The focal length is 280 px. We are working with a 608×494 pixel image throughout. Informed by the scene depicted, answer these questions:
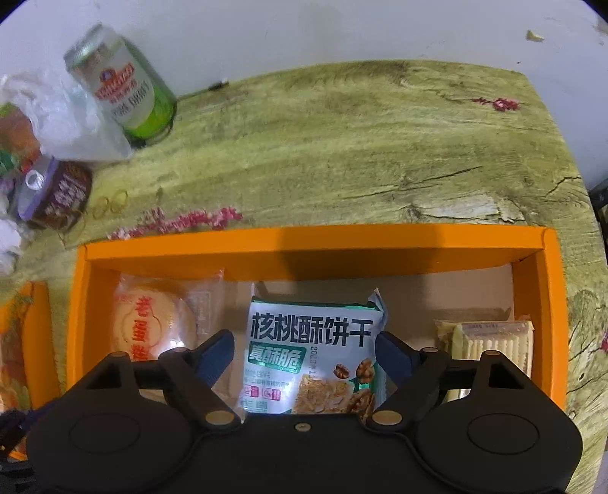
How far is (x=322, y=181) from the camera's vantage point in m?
0.231

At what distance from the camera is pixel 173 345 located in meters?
0.176

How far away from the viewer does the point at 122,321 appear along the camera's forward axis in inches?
7.23

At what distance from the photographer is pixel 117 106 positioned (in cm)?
22.1

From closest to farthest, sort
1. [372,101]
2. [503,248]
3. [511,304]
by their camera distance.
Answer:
[503,248] < [511,304] < [372,101]

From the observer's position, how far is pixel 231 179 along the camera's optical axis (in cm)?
24.9

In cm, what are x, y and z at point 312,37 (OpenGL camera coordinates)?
(0.8, 24.7, -23.2)

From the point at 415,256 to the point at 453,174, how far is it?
106 mm

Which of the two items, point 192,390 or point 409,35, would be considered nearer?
point 192,390

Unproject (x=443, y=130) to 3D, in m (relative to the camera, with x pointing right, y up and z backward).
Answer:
(0.131, 0.129, -0.224)

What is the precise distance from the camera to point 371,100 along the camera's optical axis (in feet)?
0.805

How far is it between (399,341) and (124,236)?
0.283 meters

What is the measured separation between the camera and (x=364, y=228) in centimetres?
16.0

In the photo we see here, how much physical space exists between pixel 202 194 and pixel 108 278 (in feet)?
0.400

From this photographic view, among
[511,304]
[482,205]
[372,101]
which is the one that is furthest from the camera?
[372,101]

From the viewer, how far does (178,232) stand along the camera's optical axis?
246 mm

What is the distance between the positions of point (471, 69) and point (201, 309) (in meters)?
0.389

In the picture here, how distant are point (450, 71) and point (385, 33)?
8.8 centimetres

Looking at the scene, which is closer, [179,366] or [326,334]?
[179,366]

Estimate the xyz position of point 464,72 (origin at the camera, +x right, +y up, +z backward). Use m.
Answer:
(0.190, 0.231, -0.238)

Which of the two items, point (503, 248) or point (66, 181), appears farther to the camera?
point (66, 181)

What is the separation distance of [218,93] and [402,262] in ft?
0.955

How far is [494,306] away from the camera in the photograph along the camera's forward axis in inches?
6.99
